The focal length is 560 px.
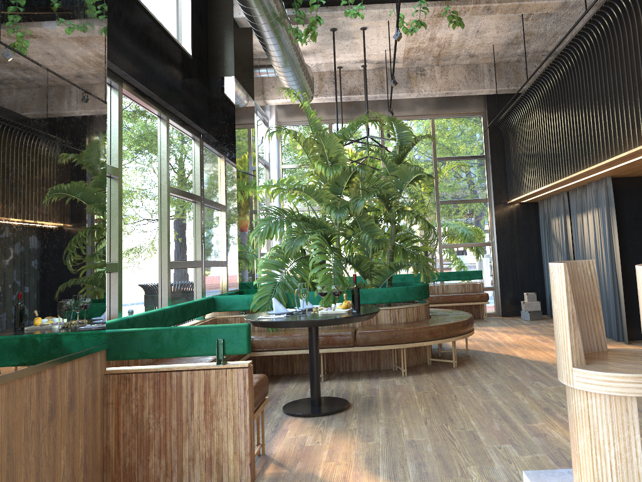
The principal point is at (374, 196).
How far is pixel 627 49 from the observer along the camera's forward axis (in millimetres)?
5233

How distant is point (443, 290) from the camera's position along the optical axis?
1003 cm

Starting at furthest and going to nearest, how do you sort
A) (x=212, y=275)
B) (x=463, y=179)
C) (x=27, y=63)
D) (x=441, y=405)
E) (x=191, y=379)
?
1. (x=463, y=179)
2. (x=212, y=275)
3. (x=441, y=405)
4. (x=191, y=379)
5. (x=27, y=63)

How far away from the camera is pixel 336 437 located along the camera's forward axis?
3.69 meters

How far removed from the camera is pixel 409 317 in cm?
599

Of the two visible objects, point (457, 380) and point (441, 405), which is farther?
point (457, 380)

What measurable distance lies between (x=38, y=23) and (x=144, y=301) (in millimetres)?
2675

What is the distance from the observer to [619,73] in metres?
5.50

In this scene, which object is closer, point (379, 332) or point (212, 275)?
point (379, 332)

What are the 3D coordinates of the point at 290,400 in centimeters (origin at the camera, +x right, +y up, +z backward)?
(-71, -173, -473)

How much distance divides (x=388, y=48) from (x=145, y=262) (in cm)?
550

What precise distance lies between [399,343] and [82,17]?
3864mm

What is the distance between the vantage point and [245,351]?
10.0ft

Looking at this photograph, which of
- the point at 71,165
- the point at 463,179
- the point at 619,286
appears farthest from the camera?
the point at 463,179

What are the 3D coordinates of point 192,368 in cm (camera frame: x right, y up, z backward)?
(-98, -93, -302)

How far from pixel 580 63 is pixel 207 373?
5.37m

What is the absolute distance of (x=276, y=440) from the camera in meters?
3.70

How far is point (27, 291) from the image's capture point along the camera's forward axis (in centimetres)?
240

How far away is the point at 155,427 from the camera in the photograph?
2983mm

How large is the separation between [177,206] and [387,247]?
2.35 metres

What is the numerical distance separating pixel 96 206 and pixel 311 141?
3.73 m

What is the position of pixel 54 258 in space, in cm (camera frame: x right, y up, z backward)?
(-150, -29, -261)

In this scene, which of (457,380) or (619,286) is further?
(619,286)
